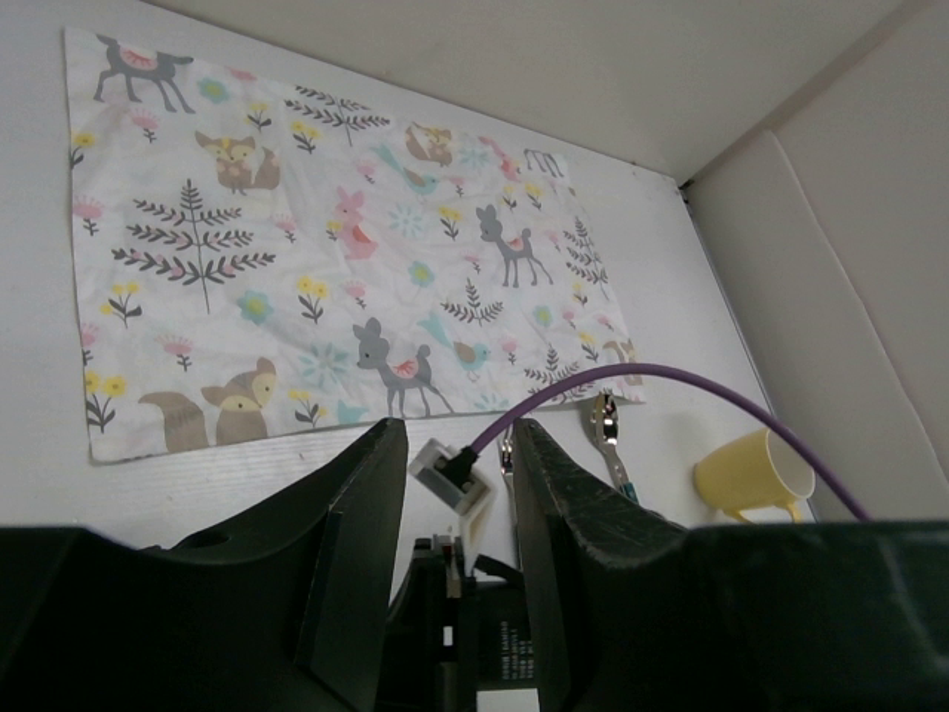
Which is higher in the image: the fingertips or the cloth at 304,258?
The cloth at 304,258
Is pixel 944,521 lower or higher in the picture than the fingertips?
Lower
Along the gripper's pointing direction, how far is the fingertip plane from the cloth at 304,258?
11.5 in
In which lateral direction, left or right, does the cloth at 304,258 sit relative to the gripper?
Left
